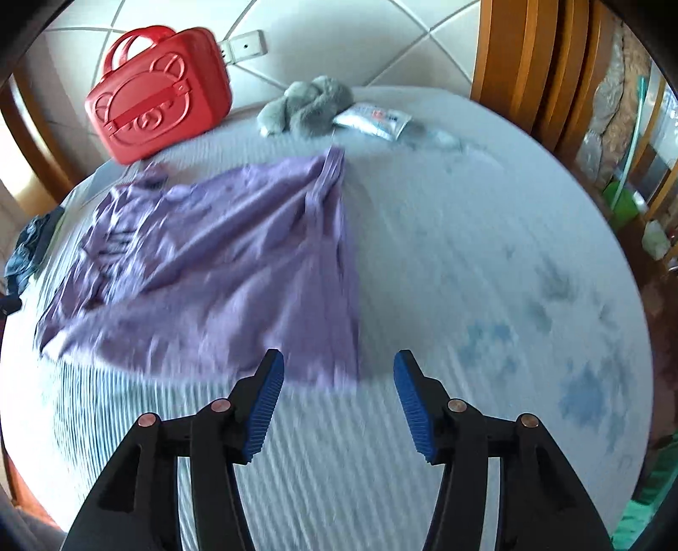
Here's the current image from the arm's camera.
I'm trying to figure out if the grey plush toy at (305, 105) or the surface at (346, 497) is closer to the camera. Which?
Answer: Pretty sure it's the surface at (346, 497).
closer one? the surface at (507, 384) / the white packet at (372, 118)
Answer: The surface at (507, 384), it seems.
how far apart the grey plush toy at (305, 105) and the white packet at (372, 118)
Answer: Looks like 103 mm.
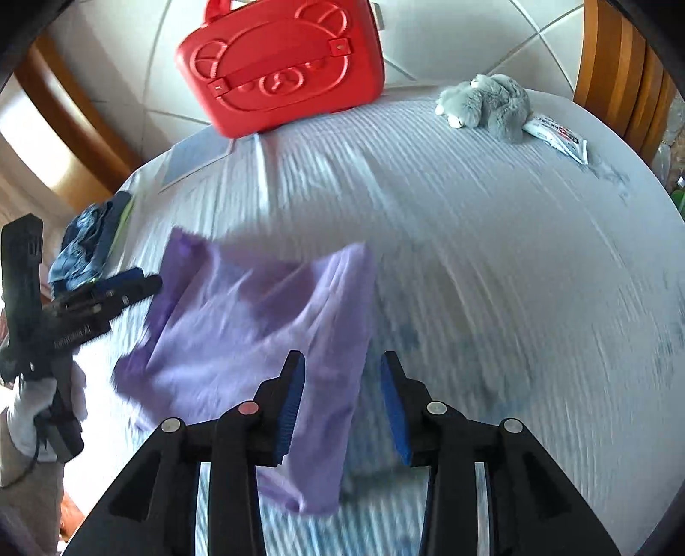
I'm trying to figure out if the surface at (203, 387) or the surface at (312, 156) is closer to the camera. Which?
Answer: Pretty sure it's the surface at (203, 387).
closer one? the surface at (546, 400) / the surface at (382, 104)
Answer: The surface at (546, 400), it seems.
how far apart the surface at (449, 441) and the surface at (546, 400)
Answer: Looks like 167 mm.
